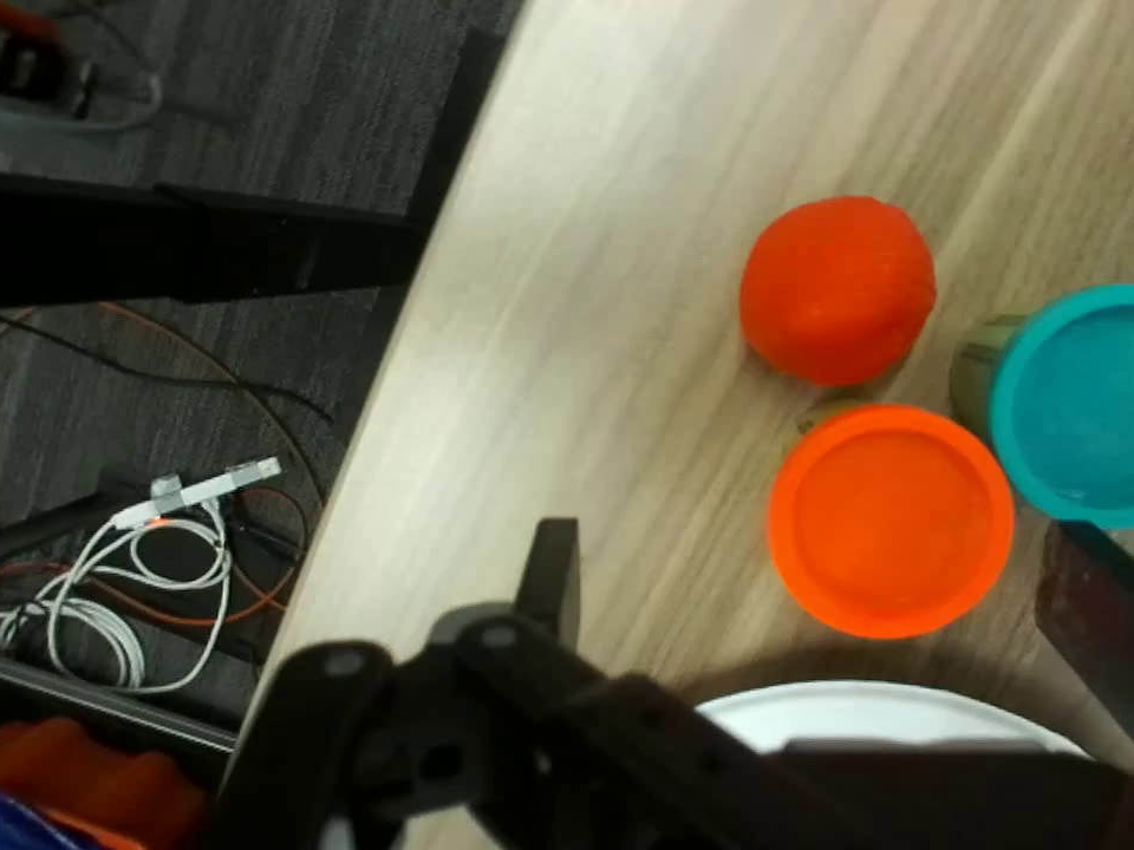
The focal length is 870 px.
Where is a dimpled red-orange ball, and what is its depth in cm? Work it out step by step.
Position in the image: (838, 281)
Edges: (805, 379), (870, 198)
Apparent size = √((870 - 805)² + (379 - 198)²) = 192 px
Physical size ≈ 4.3 cm
Distance = focal length · physical size / apparent size = 870 · 4.3 / 192 = 19.5 cm
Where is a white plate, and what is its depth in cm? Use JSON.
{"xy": [911, 716], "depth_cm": 23.0}
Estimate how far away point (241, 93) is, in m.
1.271
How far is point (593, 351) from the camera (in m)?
0.235
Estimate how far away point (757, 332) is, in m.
0.199
